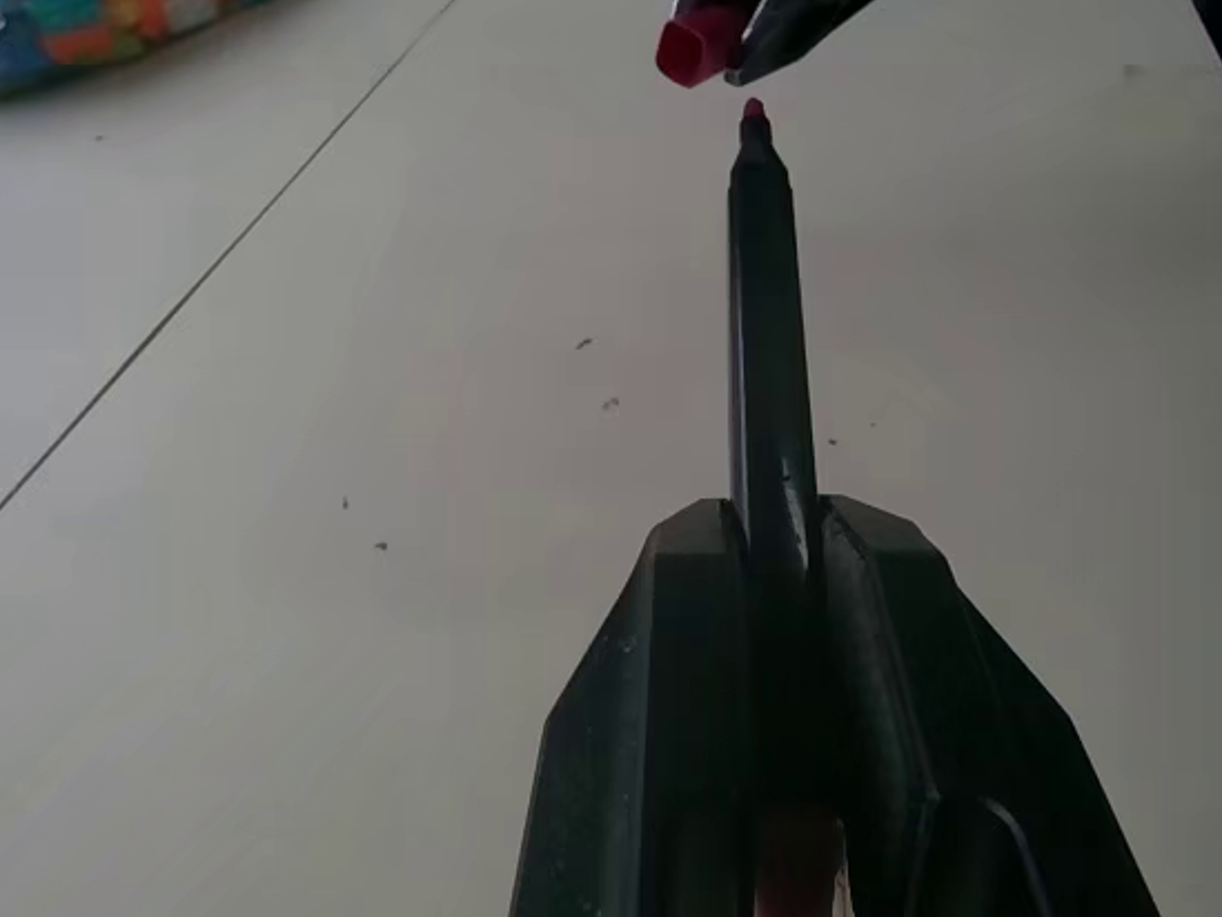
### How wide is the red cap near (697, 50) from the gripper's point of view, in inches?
Somewhere near 0.5 in.

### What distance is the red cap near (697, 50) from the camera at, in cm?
The depth is 15.0 cm.

